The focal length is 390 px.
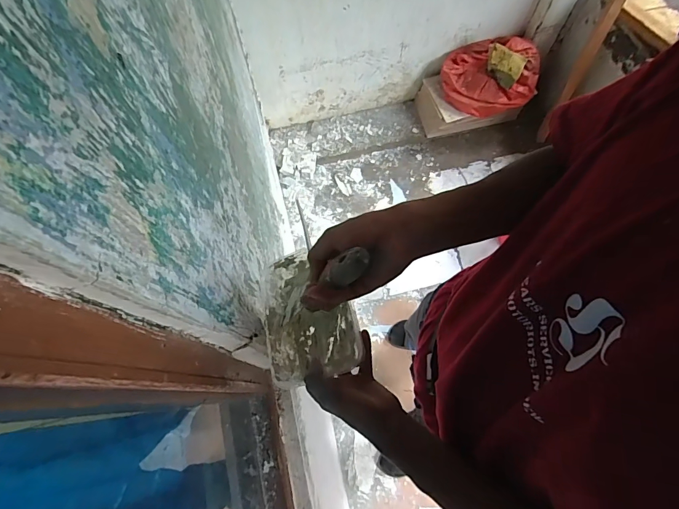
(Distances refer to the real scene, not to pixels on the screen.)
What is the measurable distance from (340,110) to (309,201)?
0.425 metres

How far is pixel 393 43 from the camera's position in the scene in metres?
1.466

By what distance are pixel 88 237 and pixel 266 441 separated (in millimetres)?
439

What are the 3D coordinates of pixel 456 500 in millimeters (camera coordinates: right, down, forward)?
(115, 244, 386)

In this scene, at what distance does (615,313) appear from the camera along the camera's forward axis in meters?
0.231

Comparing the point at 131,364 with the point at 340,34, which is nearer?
the point at 131,364

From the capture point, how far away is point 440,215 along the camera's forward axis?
36.0cm

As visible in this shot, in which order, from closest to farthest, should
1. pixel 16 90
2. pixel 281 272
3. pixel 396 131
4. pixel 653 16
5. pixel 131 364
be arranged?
pixel 16 90, pixel 131 364, pixel 281 272, pixel 653 16, pixel 396 131

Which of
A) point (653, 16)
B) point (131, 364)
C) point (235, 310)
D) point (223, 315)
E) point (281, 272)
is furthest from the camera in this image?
point (653, 16)

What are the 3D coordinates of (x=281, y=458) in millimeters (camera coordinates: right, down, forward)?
(-78, 276, 529)

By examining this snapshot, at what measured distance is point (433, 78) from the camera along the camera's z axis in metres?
1.619

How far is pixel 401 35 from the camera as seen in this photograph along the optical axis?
143.9 cm

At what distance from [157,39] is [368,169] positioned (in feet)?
4.612

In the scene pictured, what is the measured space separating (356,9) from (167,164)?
4.135ft

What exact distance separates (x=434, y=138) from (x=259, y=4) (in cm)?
89.3

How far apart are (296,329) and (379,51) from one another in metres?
1.310

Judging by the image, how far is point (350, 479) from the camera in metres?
1.295

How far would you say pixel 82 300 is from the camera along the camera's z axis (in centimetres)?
18.4

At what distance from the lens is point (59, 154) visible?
0.537 ft

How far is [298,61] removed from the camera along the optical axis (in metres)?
1.433

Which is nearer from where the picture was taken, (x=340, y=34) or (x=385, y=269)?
(x=385, y=269)

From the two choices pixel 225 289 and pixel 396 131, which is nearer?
pixel 225 289

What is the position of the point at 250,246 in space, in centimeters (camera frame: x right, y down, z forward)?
(-13.1, -1.2, 57.2)
